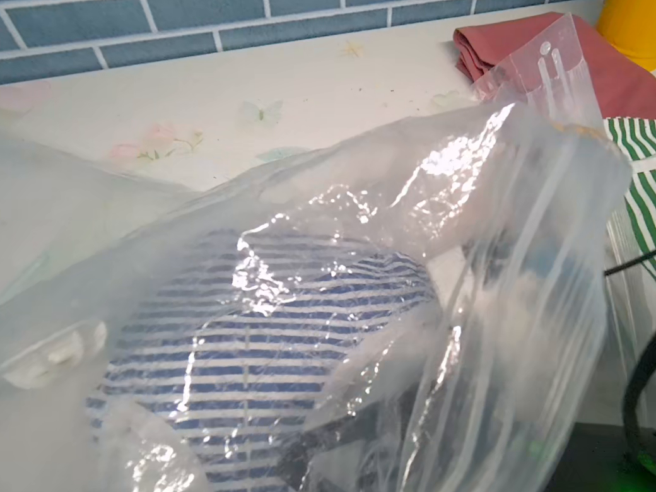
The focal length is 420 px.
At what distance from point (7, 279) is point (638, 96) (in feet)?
1.837

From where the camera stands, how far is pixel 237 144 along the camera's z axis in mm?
415

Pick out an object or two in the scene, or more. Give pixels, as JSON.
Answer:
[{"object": "vacuum bag", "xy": [497, 289]}]

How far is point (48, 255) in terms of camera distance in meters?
0.352

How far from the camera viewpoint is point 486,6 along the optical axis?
0.588 meters

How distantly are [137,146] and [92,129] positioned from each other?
0.160ft

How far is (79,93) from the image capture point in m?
0.470

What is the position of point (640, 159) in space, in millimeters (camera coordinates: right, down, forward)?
(244, -64, 299)

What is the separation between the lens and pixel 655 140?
0.317m

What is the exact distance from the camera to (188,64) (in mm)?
492

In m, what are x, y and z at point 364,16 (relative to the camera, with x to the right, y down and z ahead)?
(0.052, -0.268, 0.562)

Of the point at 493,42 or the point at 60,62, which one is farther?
the point at 60,62

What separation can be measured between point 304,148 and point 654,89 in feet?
1.178

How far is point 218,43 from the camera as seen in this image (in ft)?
1.778

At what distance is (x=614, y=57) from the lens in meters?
0.430

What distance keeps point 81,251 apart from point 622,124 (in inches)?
17.39

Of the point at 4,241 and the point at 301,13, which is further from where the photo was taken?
the point at 301,13

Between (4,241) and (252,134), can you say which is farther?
(252,134)
